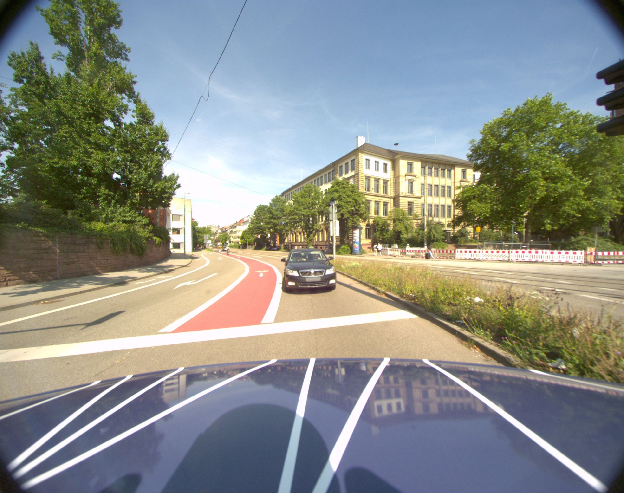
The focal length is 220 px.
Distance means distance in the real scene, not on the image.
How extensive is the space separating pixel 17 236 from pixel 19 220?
1.41 metres

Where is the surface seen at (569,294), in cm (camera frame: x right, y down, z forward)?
(842, 149, 721)

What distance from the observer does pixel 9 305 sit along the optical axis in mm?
6865

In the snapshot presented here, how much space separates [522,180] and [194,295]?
36.8 metres

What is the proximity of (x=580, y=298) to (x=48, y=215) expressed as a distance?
71.9 feet

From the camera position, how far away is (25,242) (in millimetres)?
9426

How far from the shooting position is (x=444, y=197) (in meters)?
48.2

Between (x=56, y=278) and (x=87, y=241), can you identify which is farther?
(x=87, y=241)

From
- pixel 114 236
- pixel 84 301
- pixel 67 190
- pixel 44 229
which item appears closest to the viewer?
pixel 84 301

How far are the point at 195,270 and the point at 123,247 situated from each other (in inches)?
182

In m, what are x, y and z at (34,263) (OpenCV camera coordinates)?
(-12.37, 0.64, 9.72)

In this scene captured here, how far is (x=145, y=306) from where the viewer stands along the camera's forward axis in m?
6.63

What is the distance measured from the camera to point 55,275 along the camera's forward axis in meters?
10.6

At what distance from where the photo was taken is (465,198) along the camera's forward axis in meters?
31.4

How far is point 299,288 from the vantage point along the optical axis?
6.69m

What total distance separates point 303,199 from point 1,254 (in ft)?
127

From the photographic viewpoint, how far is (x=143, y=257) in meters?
17.4

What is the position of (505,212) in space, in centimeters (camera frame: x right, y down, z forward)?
(2591, -485, 2956)

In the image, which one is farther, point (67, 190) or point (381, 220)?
point (381, 220)

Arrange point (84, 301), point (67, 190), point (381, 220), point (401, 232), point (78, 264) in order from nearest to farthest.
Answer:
1. point (84, 301)
2. point (78, 264)
3. point (67, 190)
4. point (401, 232)
5. point (381, 220)

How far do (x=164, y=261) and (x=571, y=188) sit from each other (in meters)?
46.2

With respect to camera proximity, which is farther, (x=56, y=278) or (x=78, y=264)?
(x=78, y=264)

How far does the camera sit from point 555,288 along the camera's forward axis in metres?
7.97
